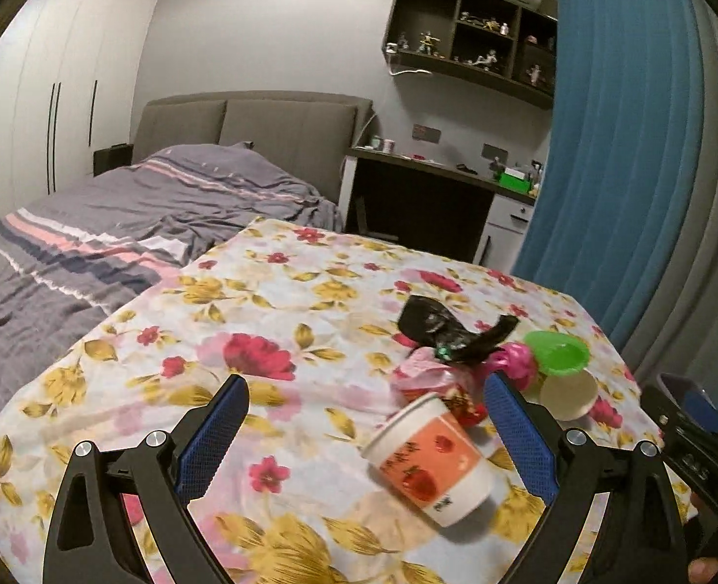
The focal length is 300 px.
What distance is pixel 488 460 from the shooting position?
0.214 m

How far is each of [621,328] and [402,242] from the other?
128.1 centimetres

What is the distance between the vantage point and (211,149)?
1427 millimetres

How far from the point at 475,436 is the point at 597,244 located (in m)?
0.842

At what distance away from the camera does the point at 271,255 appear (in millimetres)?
490

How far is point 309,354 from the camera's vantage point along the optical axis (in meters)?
0.303

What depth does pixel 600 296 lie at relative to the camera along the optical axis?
0.662 m

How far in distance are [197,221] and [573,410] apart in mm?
1031

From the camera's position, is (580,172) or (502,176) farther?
(502,176)

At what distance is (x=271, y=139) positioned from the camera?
152.5 centimetres

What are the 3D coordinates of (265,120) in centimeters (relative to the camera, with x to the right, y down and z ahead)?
(-55.9, -101.8, 151.2)

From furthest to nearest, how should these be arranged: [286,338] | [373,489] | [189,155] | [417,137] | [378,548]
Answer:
[417,137]
[189,155]
[286,338]
[373,489]
[378,548]

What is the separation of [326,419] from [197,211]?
1.040m

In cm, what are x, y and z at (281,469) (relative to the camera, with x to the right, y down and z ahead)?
(-5.7, 12.9, 18.5)

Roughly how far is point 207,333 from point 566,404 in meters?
0.403

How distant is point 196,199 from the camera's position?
1.125 metres

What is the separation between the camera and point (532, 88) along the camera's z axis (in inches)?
45.93

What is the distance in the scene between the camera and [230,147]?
1.483 meters

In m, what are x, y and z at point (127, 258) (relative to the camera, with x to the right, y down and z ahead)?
(-0.578, -0.085, 0.578)

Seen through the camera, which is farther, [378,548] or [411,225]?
[411,225]

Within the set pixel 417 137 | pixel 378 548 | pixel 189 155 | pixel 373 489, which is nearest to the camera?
pixel 378 548

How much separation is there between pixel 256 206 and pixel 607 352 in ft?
4.099

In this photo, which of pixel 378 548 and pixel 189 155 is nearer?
pixel 378 548
